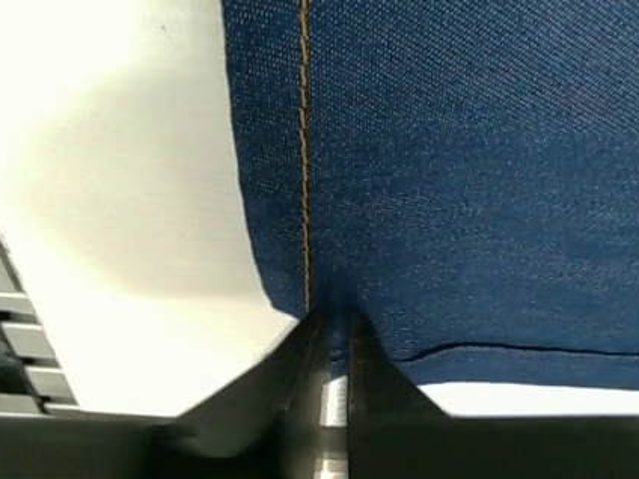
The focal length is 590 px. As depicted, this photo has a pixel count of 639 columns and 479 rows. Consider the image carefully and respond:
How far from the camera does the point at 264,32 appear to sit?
0.360 feet

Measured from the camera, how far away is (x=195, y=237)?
155 mm

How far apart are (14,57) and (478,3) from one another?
0.295 ft

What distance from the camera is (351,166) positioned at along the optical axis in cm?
13.2

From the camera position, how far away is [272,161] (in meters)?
0.13

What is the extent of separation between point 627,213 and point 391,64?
0.234 ft

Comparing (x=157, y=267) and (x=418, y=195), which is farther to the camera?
(x=157, y=267)

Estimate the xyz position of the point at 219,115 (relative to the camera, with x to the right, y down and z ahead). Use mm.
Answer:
(-21, -26, 128)

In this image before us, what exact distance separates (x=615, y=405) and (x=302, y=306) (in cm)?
12.9

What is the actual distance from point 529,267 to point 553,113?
0.160ft

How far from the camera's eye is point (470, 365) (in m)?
0.19

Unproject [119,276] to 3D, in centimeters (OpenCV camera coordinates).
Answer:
(-5.5, 1.0, 16.8)

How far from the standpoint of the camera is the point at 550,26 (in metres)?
0.11

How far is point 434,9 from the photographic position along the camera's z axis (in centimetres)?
10.5

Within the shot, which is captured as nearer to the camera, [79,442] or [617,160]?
[79,442]

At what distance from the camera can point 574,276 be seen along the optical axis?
0.16 meters

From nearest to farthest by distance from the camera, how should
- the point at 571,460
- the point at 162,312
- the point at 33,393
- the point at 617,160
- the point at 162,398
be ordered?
the point at 571,460, the point at 617,160, the point at 162,312, the point at 162,398, the point at 33,393
